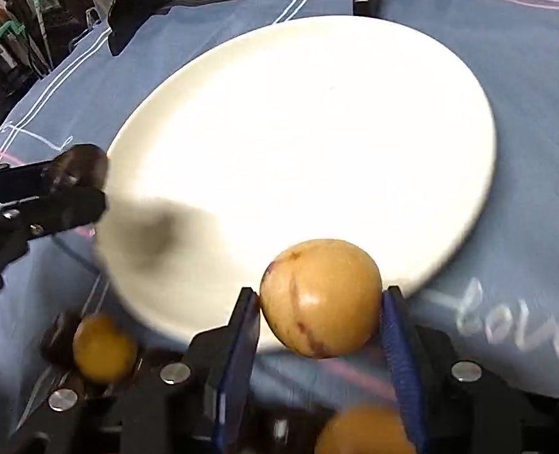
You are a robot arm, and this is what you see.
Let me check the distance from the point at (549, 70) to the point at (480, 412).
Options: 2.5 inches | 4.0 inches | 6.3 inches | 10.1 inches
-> 10.1 inches
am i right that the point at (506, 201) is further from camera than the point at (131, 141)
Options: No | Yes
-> No
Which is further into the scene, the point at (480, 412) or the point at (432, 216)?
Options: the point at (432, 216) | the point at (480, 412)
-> the point at (432, 216)
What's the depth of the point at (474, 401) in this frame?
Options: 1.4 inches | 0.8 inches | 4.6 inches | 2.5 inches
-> 2.5 inches
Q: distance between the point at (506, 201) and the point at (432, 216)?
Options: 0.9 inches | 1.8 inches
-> 1.8 inches
